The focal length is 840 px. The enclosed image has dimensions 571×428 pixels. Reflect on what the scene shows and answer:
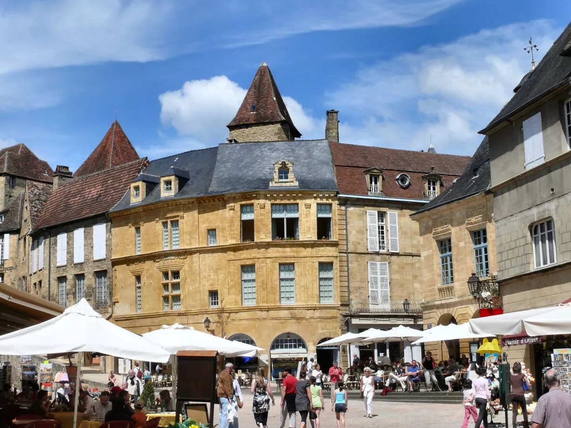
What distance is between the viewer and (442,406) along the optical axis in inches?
929

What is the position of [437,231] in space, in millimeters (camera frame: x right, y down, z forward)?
(5876, 698, 32563)

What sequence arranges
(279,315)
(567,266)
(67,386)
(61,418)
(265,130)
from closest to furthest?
1. (61,418)
2. (567,266)
3. (67,386)
4. (279,315)
5. (265,130)

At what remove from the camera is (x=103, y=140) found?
56848 millimetres

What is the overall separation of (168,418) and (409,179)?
28.8m

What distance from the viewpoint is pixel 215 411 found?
72.8 ft

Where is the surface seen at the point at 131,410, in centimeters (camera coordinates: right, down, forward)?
(-236, 300, 1280)

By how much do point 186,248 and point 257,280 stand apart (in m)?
3.95

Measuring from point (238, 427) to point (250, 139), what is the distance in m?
32.1

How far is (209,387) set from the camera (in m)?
13.6

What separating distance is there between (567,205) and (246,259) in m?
21.3

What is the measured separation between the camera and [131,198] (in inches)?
1695

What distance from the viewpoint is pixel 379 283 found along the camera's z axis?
39314 millimetres

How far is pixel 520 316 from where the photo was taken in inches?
436

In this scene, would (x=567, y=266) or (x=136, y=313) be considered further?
(x=136, y=313)

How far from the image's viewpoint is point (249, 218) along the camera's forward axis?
39.4m

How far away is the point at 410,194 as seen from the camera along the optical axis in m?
41.4

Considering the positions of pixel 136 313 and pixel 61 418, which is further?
pixel 136 313

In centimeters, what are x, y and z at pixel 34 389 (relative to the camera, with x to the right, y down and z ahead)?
(-684, 480, 2290)

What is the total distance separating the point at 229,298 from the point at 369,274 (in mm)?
6587

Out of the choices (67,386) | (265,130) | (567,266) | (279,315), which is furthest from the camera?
(265,130)

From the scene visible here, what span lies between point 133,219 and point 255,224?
7.22 meters

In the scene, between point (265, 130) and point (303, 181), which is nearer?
point (303, 181)
